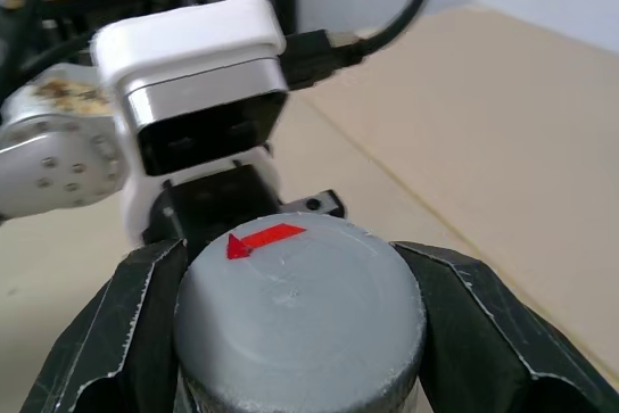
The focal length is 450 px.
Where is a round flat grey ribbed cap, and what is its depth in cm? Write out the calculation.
Position in the image: (300, 323)
Edge pixels: (176, 321), (419, 358)
Size in pixels = sqrt((419 - 176)**2 + (358 - 321)**2) = 246 px
Real size ~ 4.4 cm
Depth = focal length * real size / size in pixels = 450 * 4.4 / 246 = 8.0 cm
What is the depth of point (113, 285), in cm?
7.5
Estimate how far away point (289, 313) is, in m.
0.082
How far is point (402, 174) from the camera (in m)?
0.430
